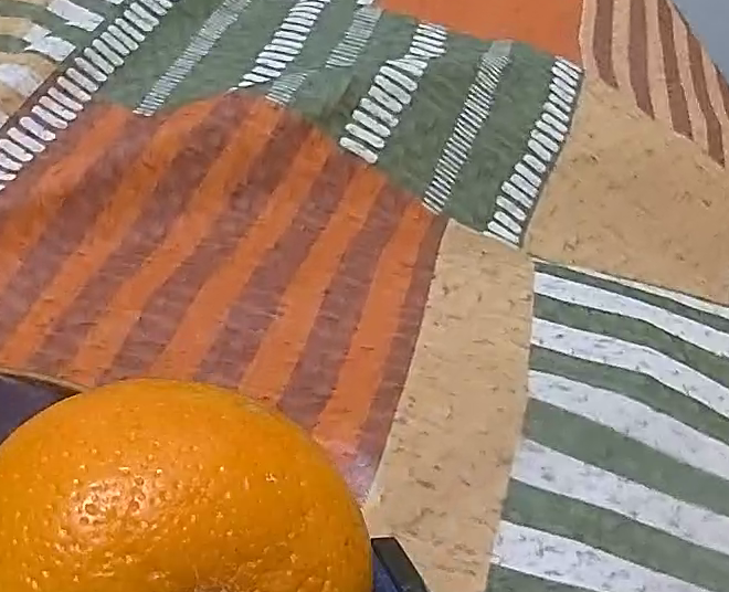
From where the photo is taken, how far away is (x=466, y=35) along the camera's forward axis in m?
0.33

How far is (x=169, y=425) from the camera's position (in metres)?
0.09

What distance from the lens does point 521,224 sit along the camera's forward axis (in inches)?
11.46

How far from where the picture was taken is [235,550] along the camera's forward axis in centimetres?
8.6

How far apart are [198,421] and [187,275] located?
0.12 metres

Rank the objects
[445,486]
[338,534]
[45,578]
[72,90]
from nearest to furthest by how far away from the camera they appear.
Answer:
[45,578] < [338,534] < [445,486] < [72,90]

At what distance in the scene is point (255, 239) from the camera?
229 millimetres

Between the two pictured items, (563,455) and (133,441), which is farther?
(563,455)

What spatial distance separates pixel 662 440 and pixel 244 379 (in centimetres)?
12.5

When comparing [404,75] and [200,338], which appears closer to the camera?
[200,338]

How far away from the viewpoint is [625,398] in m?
0.20

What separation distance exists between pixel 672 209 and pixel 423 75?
138 mm

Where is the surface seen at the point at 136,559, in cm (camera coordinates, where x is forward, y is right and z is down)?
(8.0, -2.9, 3.4)

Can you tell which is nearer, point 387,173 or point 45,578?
point 45,578

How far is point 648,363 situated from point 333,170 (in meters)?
0.14

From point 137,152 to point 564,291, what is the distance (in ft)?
0.51

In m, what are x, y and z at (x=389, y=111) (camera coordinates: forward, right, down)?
(0.279, 0.013, -0.076)

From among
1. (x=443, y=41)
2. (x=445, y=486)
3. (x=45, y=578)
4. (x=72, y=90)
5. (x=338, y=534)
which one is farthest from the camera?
(x=443, y=41)

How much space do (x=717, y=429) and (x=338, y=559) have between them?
158 millimetres

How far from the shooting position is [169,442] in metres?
0.09

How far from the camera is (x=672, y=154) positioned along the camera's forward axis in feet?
1.05

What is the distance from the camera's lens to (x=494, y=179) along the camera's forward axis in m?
0.29

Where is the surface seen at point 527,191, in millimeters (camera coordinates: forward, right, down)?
(295, 74, -46)
